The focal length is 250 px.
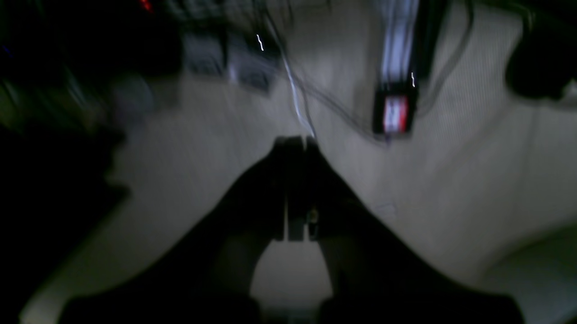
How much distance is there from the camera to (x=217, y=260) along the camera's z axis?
5.9 centimetres
